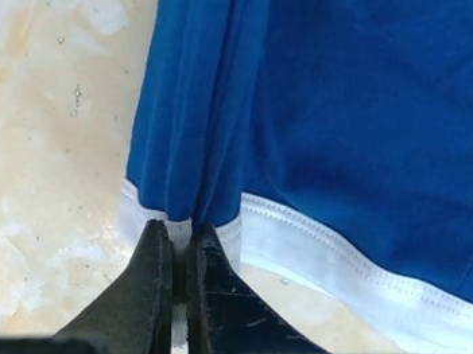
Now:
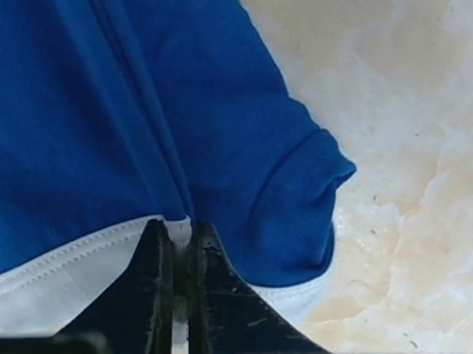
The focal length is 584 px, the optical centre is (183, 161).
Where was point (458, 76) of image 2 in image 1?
out of view
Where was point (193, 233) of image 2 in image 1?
on the gripper
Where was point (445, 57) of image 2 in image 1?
out of view
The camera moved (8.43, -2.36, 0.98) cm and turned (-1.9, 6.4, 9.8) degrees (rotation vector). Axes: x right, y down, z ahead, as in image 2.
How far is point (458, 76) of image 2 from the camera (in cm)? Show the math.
In image 1: out of view, so can't triangulate
Depth ≈ 16.2 cm
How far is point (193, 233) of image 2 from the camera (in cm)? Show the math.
In image 1: it moves with the camera, so can't triangulate
Depth ≈ 13.3 cm
